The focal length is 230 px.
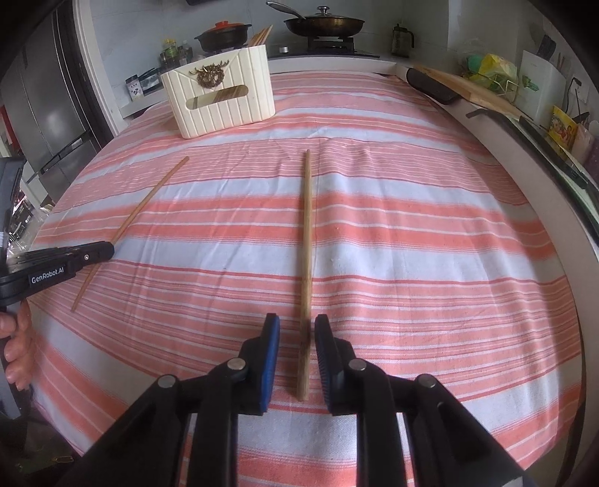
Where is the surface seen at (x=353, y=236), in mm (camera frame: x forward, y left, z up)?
(164, -43, 17)

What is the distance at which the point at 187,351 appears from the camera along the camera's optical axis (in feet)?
0.414

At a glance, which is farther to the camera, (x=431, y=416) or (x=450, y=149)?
(x=450, y=149)

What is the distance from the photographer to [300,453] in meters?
0.087

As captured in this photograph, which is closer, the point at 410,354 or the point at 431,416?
the point at 431,416

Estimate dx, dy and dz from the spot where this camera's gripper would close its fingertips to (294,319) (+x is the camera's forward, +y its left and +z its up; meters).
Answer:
(0.006, 0.002, 0.000)

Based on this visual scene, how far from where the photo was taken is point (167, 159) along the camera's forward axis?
275 mm

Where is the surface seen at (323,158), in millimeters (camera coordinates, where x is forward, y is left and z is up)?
(225, -29, 105)

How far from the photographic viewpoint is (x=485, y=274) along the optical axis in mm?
134

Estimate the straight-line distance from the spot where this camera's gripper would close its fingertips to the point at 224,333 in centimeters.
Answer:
4.7

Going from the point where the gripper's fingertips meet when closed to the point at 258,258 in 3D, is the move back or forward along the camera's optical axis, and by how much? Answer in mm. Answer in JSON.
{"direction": "forward", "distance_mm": 34}

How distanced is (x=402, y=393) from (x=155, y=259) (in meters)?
0.195

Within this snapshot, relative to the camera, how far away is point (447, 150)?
0.234m

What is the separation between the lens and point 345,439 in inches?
3.52

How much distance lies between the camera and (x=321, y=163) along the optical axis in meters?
0.219

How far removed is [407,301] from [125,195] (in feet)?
1.127

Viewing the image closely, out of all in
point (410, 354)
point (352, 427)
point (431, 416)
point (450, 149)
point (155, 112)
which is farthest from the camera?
point (155, 112)

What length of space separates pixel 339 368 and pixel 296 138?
10.35 inches

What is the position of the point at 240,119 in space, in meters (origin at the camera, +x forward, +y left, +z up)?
(0.299, 0.084, 0.213)

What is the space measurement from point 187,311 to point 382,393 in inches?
5.12

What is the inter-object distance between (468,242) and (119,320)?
291mm

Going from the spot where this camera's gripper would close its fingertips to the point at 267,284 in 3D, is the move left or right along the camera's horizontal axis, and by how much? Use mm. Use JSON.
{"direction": "left", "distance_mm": 19}

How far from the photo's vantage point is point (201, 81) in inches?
9.18

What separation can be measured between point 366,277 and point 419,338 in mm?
53

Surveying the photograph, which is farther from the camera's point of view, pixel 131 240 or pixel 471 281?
pixel 131 240

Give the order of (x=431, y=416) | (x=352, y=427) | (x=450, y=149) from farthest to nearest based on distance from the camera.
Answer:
(x=450, y=149) > (x=352, y=427) > (x=431, y=416)

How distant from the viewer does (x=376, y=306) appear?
0.133 meters
